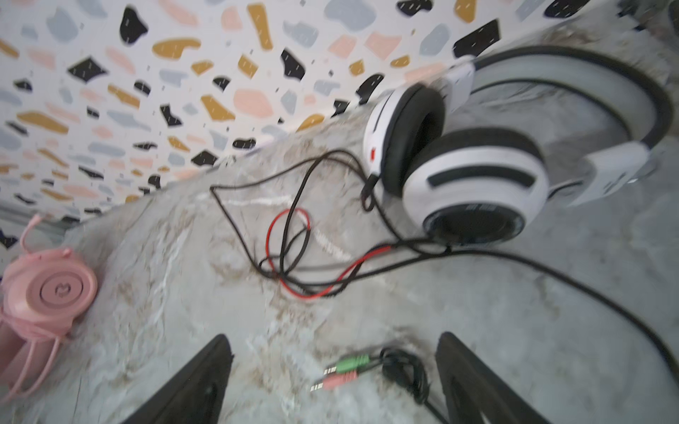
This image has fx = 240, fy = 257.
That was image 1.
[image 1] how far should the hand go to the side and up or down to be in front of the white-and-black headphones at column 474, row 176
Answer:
9.4 centimeters right; 3.5 centimeters up.
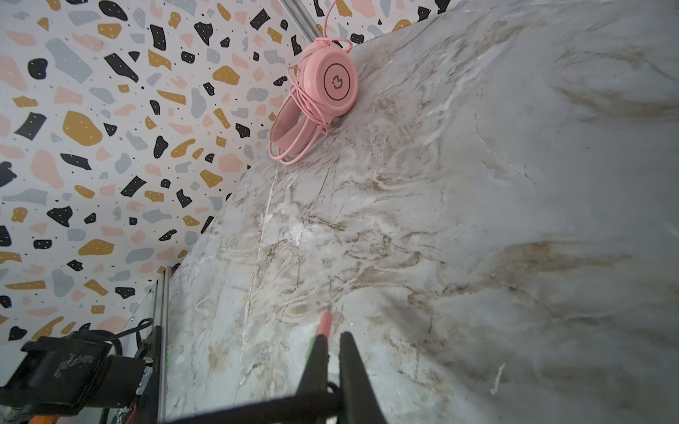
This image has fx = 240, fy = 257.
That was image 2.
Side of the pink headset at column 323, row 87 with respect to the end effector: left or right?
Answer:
Left.
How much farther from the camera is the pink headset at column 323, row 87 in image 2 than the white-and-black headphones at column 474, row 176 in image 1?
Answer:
22.4 centimeters.
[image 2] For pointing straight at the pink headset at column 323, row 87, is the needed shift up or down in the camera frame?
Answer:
Up.
